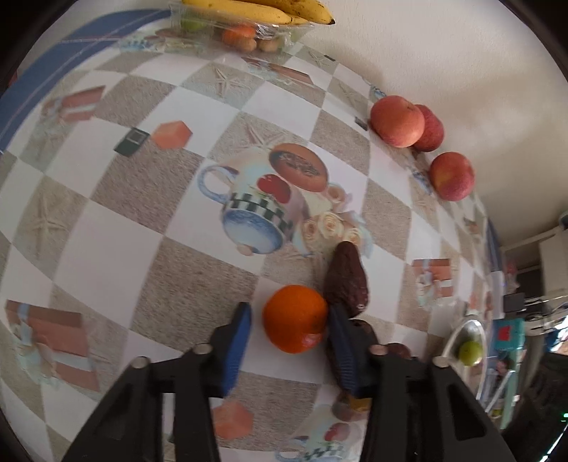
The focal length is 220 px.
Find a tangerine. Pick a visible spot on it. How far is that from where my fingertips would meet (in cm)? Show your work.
Where the fingertips would meet: at (287, 307), depth ≈ 13.1 cm
Tangerine: at (295, 318), depth ≈ 10.9 cm
Forward = object depth - fingertip depth = 10.9 - 13.1 = -2.2 cm
Right of the fingertips ≈ 0.4 cm
Down from the fingertips ≈ 0.1 cm
Straight-line distance = √(forward² + right² + down²) = √((-2.2)² + 0.4² + 0.1²) = 2.2 cm
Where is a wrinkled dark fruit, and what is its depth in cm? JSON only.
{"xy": [346, 281], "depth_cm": 12.8}
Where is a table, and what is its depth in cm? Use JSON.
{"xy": [170, 220], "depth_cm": 12.0}
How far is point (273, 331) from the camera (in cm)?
11.2
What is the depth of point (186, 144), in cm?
13.2
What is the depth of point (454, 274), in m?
0.233
